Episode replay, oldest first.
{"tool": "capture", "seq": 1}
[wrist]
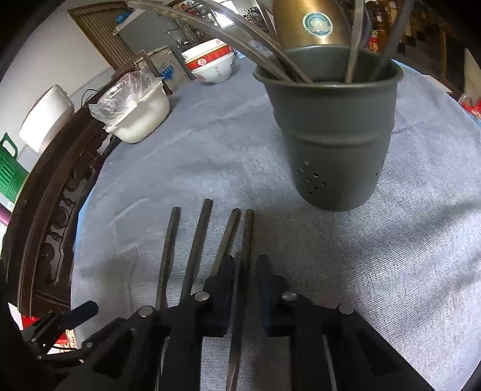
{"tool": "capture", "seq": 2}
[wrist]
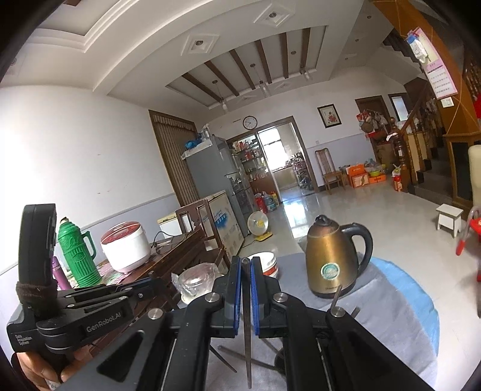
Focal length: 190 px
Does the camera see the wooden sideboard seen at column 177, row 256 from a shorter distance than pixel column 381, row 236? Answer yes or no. Yes
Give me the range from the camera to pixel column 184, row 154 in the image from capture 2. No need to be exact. 3.06 metres
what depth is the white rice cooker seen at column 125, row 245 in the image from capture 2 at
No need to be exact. 0.64 metres
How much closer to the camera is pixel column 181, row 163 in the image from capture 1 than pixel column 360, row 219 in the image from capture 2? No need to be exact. 1.88 metres
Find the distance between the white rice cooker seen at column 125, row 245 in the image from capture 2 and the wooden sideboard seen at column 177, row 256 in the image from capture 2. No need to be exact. 0.28 metres
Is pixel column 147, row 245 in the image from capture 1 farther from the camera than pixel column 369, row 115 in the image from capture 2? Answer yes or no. No
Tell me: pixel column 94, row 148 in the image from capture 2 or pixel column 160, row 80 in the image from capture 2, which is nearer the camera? Pixel column 94, row 148 in the image from capture 2
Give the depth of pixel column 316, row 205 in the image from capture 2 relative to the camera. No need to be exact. 3.47 metres
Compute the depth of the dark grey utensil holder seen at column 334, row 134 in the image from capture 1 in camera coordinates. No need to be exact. 0.07 metres
